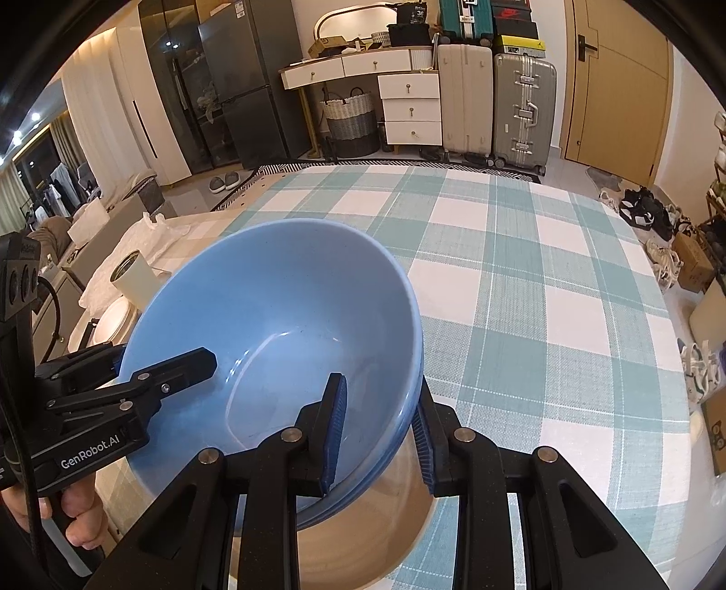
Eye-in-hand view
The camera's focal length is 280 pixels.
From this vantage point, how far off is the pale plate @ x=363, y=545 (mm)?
152
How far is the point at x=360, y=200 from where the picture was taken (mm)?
455
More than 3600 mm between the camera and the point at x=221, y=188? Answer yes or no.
No
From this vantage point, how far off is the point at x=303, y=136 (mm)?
1970
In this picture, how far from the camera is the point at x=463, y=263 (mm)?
330
